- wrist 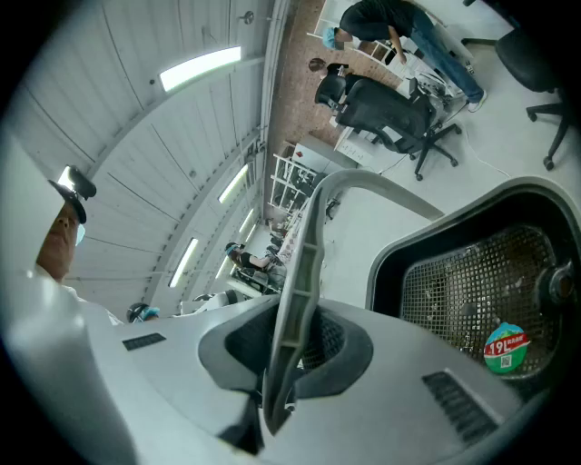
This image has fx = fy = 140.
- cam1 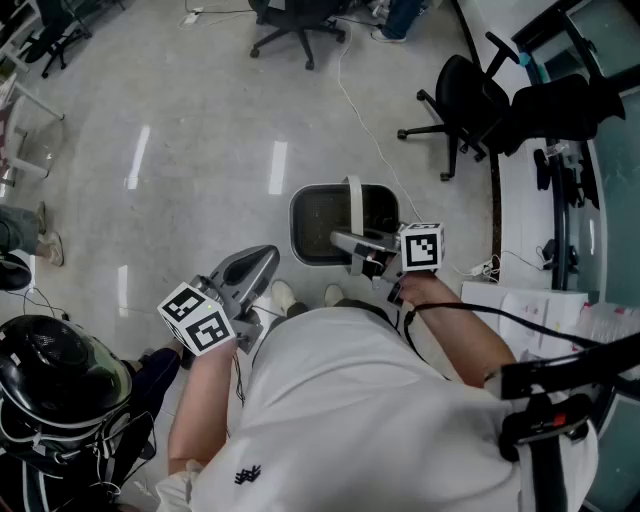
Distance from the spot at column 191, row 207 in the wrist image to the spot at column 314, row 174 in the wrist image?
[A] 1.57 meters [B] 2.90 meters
B
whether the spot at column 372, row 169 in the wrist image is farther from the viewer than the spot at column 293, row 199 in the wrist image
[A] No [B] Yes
A
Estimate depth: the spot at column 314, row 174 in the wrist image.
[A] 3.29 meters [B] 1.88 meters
A
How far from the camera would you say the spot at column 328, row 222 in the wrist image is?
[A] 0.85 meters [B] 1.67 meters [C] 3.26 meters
C
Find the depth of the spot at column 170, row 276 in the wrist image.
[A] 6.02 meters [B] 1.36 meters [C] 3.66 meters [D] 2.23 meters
D
